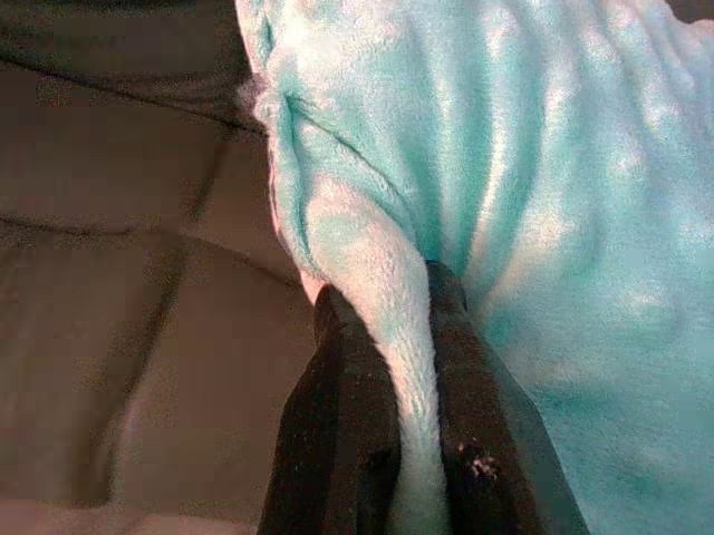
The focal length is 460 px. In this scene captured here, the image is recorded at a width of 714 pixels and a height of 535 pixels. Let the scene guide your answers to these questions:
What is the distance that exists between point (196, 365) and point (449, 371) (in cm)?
40.6

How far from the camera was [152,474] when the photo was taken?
387mm

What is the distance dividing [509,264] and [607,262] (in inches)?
0.82

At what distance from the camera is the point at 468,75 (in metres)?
0.104

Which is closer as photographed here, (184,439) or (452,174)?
(452,174)

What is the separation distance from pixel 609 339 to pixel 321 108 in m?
0.079

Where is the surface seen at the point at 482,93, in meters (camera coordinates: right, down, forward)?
(0.028, -0.041, 0.104)

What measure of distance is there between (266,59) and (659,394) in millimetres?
113

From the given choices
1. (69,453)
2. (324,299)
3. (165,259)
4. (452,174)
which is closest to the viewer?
(324,299)

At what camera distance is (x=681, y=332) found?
94mm

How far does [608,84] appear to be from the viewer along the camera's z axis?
0.116m

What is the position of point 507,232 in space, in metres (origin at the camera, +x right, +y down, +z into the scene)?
(0.033, -0.008, 0.101)

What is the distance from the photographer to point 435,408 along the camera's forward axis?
6.2cm

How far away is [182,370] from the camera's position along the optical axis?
16.46 inches

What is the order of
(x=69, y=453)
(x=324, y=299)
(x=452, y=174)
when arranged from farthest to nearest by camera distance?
(x=69, y=453) > (x=452, y=174) > (x=324, y=299)

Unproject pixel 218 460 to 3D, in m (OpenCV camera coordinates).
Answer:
(-0.125, 0.171, 0.394)

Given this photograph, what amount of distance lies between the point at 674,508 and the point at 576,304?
0.142 ft

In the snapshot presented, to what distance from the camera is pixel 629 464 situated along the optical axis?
0.294 ft

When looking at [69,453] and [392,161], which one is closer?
[392,161]

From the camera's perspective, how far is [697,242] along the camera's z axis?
10.0 cm

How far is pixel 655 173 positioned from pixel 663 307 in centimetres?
3.3

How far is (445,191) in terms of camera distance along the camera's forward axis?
10.2 cm
